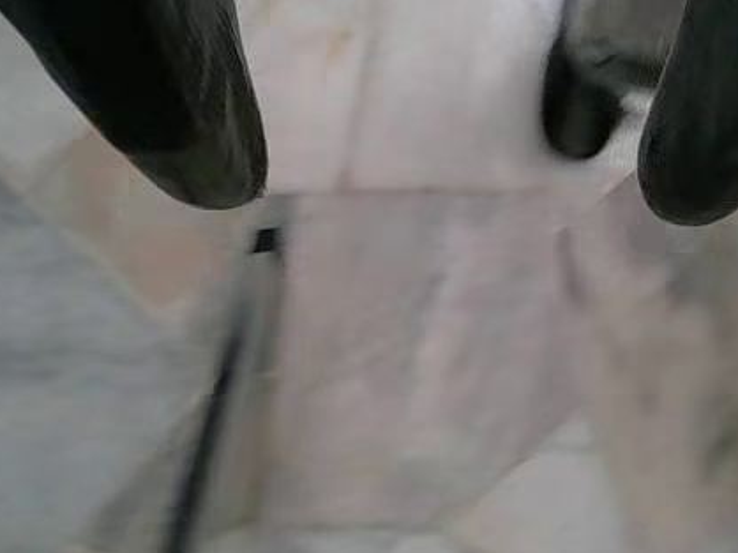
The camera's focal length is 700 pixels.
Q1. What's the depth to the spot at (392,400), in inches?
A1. 25.3

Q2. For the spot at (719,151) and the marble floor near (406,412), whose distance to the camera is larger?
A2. marble floor near (406,412)

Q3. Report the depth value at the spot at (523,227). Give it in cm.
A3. 62.1

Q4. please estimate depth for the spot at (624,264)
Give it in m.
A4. 0.610

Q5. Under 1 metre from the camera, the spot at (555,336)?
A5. yes

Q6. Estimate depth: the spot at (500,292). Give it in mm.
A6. 626

